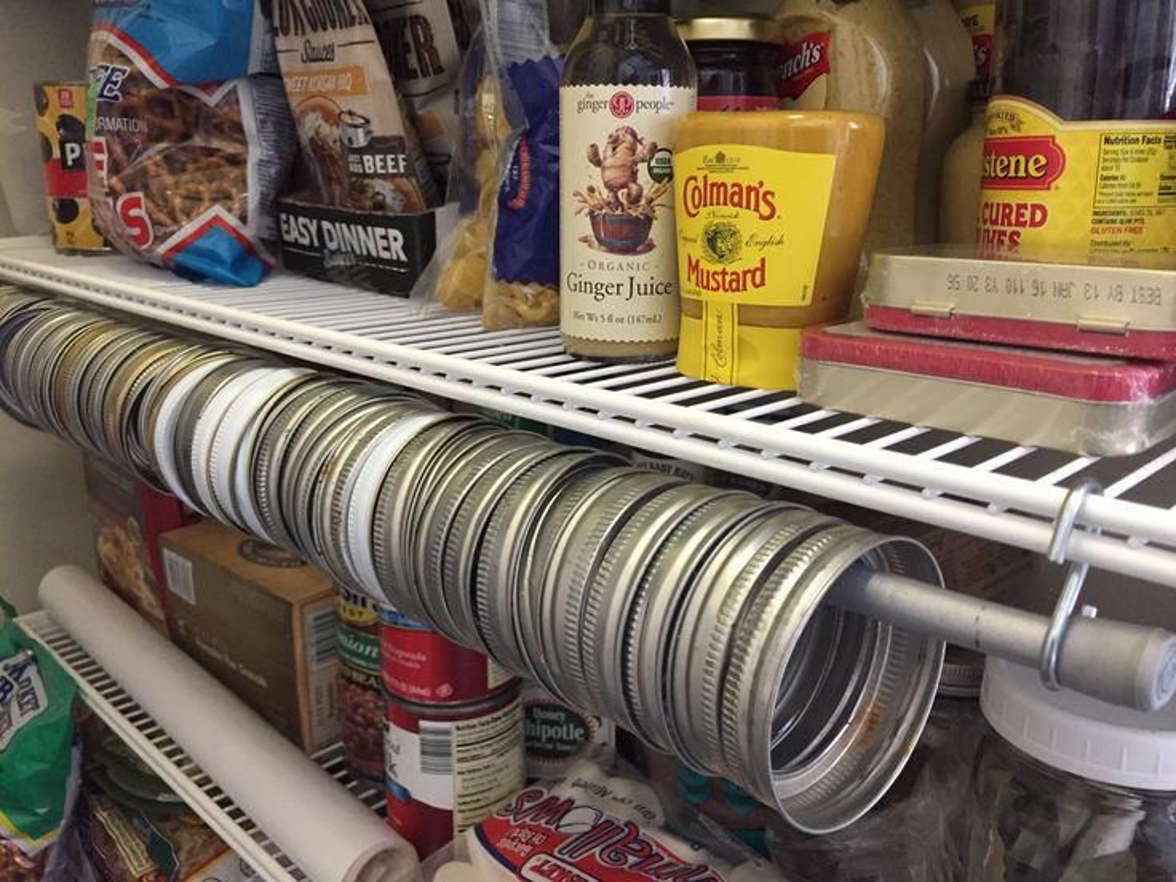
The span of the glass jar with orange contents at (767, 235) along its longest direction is 8 cm.
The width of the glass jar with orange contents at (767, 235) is 6 cm.
